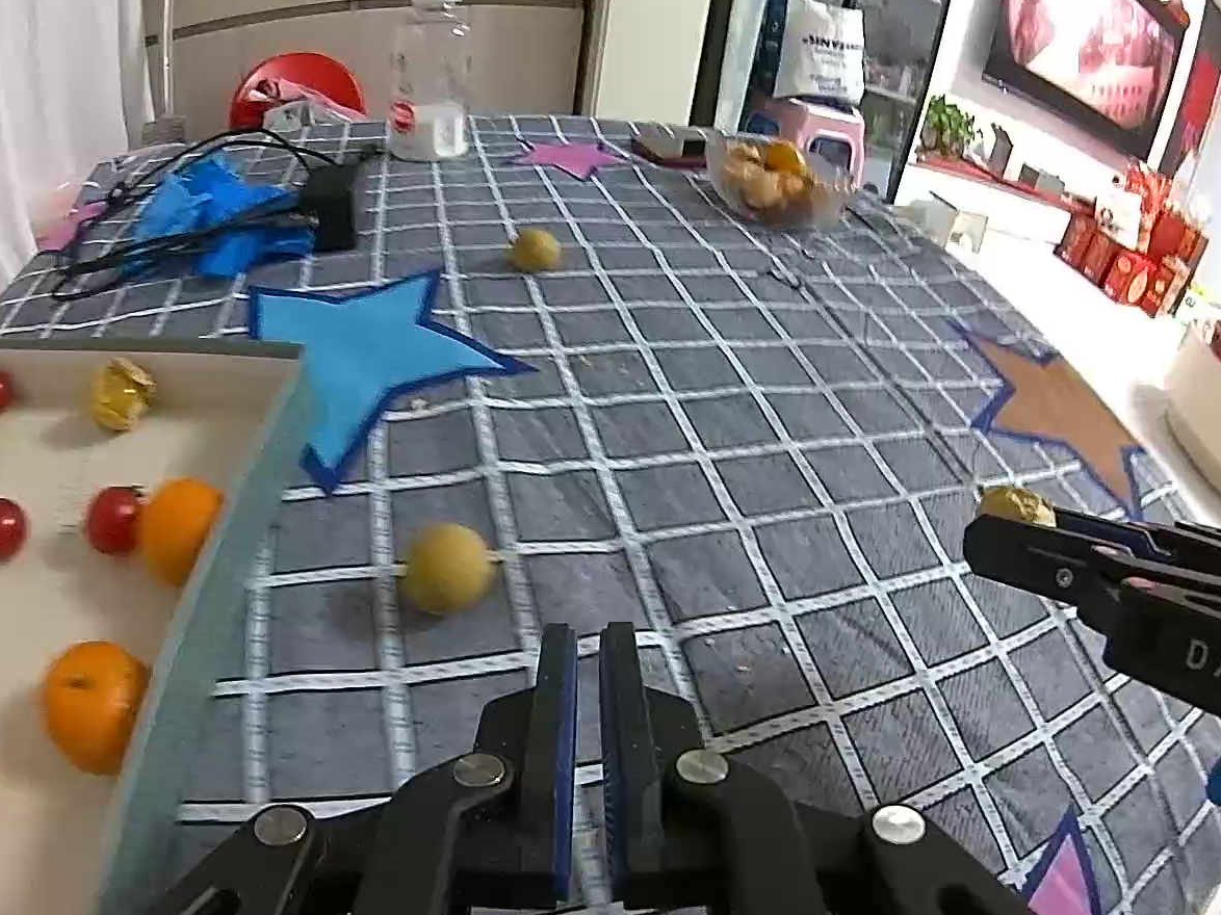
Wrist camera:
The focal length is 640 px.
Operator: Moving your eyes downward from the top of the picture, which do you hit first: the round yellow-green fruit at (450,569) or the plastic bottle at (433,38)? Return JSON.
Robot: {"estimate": "the plastic bottle"}
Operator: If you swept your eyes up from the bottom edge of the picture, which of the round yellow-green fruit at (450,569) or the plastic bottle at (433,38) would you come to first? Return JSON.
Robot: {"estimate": "the round yellow-green fruit"}
